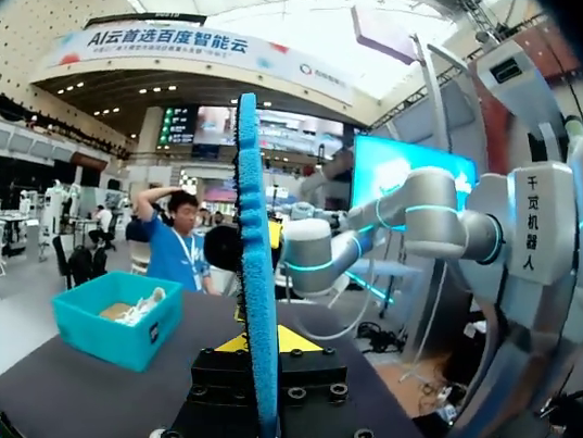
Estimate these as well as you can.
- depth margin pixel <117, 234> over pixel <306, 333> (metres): 4.08
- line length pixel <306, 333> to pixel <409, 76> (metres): 5.60
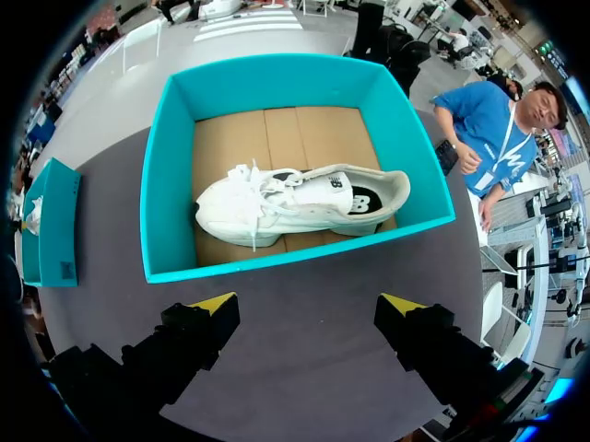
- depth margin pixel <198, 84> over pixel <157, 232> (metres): 0.05
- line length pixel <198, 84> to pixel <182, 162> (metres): 0.14
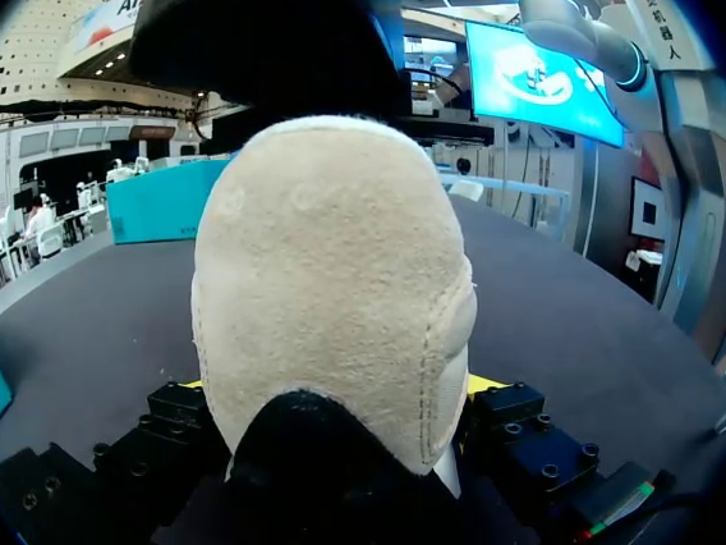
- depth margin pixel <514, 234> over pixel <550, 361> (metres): 0.31
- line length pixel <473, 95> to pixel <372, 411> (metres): 1.64
